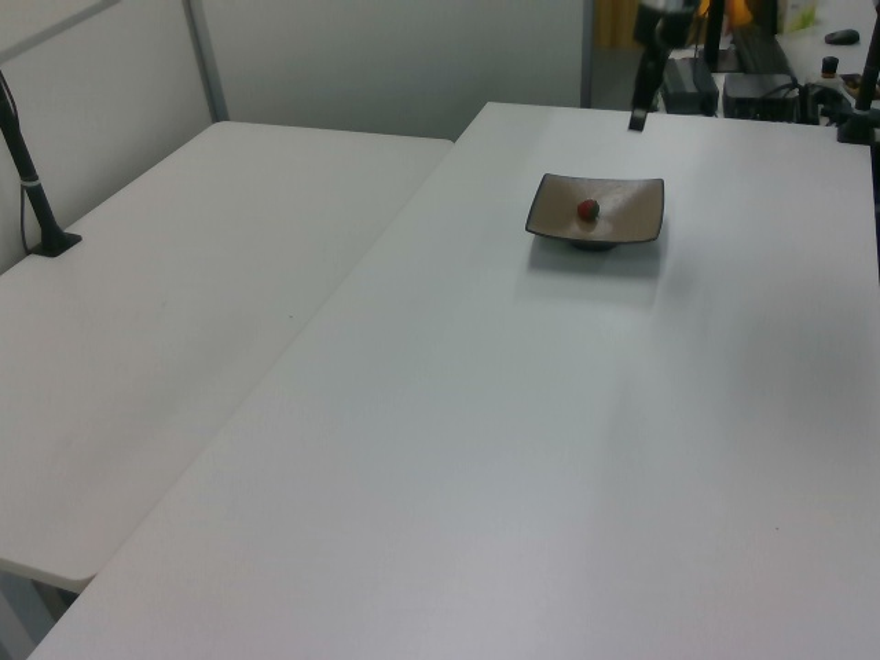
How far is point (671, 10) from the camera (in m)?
1.10
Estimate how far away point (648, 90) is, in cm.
113.5
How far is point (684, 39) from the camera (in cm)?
113.2
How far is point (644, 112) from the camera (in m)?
1.17
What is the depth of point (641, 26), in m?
1.13
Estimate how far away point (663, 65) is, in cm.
116.1
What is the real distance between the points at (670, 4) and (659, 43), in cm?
5.4
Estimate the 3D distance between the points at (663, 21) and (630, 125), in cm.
14.5
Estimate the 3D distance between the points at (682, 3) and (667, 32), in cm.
4.2
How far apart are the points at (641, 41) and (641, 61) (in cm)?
3.3
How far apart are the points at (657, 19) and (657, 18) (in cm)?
0.2
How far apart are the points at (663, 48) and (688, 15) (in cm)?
5.1
